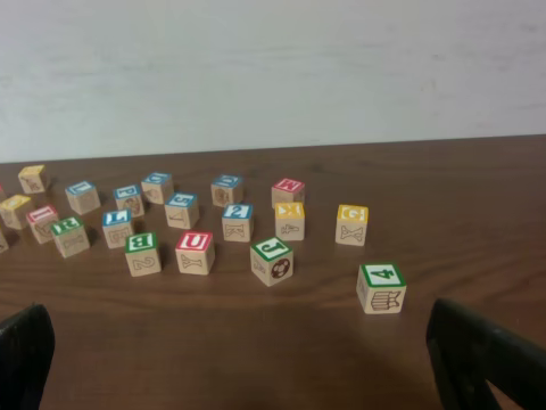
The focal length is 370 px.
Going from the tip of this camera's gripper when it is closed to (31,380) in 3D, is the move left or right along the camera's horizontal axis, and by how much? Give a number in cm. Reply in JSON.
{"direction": "left", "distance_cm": 4.3}

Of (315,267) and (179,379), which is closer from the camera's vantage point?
(179,379)

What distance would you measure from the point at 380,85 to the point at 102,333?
1.679 ft

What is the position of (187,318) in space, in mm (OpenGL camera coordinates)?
(-75, -98, -314)

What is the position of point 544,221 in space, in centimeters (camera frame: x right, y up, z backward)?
(29.5, -1.8, -43.5)

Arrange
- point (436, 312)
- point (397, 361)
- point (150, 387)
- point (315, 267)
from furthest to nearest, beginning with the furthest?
point (315, 267)
point (397, 361)
point (150, 387)
point (436, 312)

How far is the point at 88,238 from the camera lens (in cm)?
41.2

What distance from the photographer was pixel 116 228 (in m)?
0.384

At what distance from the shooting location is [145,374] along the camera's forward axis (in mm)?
269

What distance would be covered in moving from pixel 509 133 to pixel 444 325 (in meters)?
0.665

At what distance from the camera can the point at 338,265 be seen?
37.3cm

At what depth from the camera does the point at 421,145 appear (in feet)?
2.036

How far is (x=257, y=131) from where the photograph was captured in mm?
609

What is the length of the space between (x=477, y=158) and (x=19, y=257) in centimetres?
62.3

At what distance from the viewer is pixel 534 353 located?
70 mm

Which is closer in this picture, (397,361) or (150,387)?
(150,387)

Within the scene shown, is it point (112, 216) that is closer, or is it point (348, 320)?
point (348, 320)

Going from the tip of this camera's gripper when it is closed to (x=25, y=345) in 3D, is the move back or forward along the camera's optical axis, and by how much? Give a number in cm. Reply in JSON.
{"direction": "back", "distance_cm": 2.0}

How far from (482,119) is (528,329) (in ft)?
1.366

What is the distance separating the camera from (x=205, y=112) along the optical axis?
58.6 centimetres

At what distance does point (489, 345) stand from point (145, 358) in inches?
10.43

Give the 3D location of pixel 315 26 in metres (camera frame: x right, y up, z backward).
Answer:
(0.060, 0.255, -0.534)

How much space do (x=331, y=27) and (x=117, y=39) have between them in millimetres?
312

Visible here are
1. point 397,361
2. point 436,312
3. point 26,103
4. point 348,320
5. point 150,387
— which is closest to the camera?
point 436,312

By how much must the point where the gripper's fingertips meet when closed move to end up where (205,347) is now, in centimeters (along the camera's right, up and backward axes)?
(-4.4, -7.9, -19.5)

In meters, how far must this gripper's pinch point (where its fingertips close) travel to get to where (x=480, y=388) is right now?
0.057

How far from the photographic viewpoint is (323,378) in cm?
26.9
